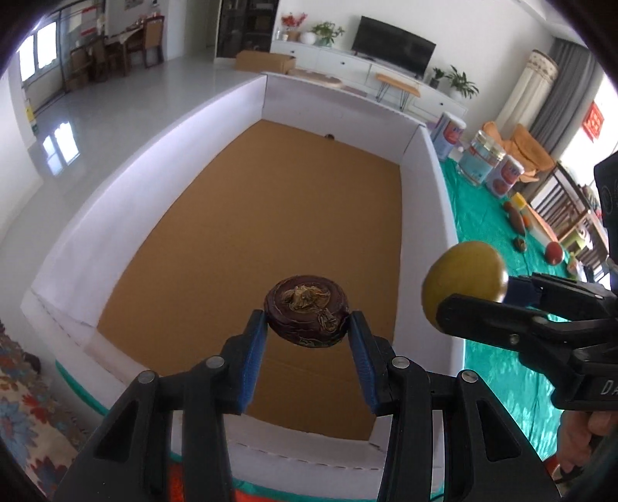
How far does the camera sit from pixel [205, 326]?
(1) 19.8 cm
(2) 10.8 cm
(1) 19.8 cm
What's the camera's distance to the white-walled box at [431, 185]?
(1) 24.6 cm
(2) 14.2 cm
(1) 24.6 cm
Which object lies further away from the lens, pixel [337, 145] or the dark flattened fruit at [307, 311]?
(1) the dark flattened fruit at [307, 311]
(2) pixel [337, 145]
(2) pixel [337, 145]
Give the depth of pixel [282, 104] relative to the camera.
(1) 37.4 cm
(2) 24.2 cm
(1) 37.4 cm
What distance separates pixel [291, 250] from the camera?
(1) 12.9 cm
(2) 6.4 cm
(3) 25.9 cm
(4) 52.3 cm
(3) 25.9 cm
